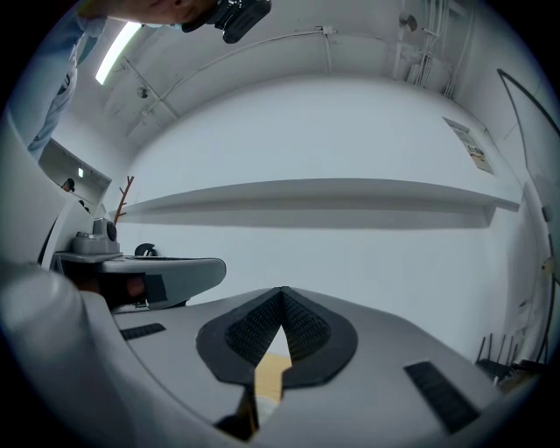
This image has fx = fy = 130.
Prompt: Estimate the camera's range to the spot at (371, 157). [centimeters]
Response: roughly 48.1 cm

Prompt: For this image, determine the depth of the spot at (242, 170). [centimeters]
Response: roughly 60.9 cm

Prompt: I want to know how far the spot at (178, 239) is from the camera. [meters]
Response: roughly 0.783 m

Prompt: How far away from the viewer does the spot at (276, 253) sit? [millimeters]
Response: roughly 603 mm

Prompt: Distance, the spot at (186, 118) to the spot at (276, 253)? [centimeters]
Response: roughly 211.8 cm

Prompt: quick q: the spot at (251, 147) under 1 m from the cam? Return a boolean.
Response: true

